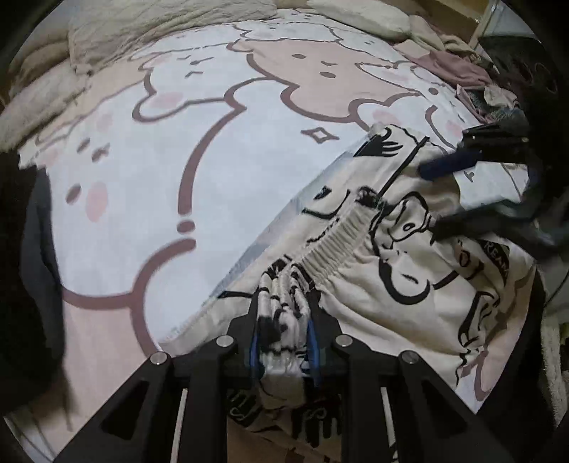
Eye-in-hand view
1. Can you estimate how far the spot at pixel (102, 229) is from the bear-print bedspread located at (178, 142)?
~10.7 centimetres.
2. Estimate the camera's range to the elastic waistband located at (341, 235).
~14.5 centimetres.
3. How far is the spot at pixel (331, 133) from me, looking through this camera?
~19.3 centimetres.
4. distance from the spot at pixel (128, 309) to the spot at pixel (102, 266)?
~4.4 centimetres.
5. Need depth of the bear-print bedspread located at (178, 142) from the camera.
~17.8 centimetres.
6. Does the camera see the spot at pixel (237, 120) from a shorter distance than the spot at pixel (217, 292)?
No.
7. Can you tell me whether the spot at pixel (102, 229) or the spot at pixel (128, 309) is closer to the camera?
The spot at pixel (128, 309).
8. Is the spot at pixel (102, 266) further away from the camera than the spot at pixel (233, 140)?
No.
